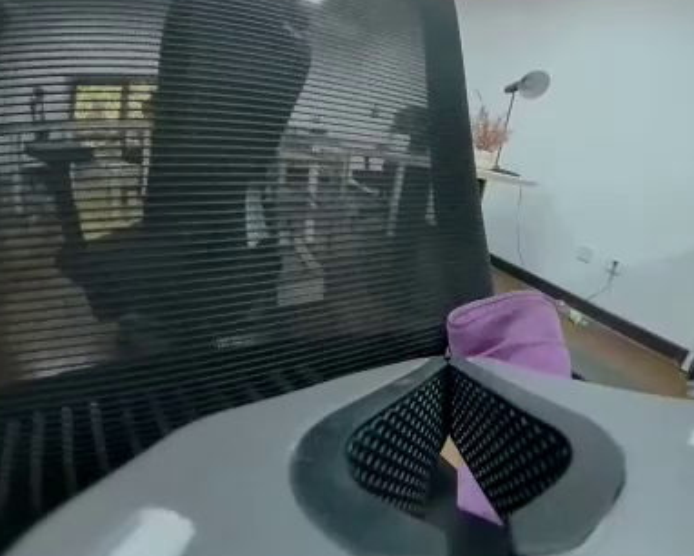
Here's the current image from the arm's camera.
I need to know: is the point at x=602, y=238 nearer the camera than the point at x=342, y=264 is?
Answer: no
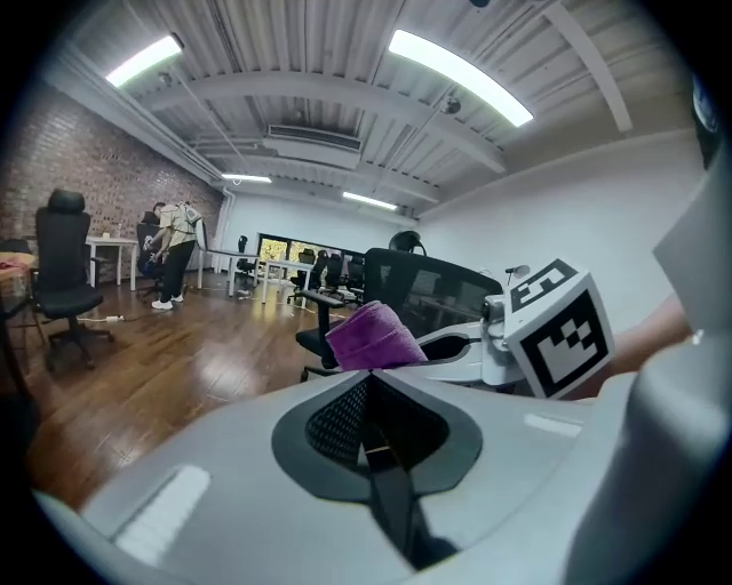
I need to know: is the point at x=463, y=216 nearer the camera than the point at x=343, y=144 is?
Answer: no
